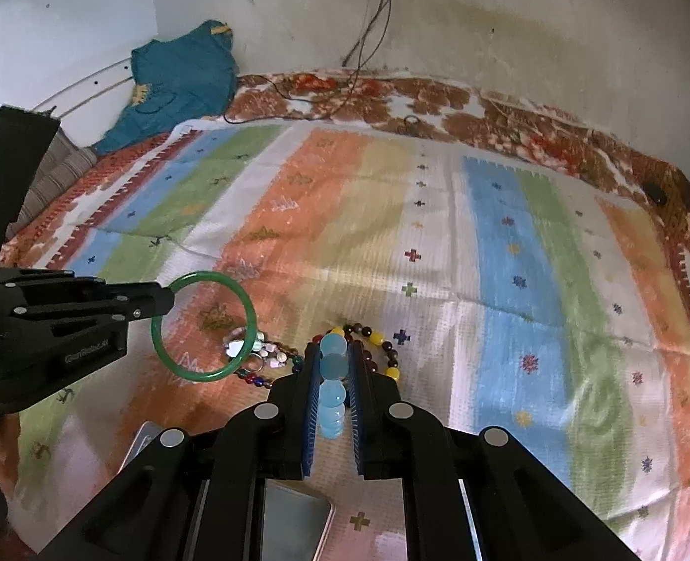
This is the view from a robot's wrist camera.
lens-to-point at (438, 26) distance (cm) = 61
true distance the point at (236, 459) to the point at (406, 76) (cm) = 96
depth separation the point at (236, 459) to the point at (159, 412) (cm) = 17
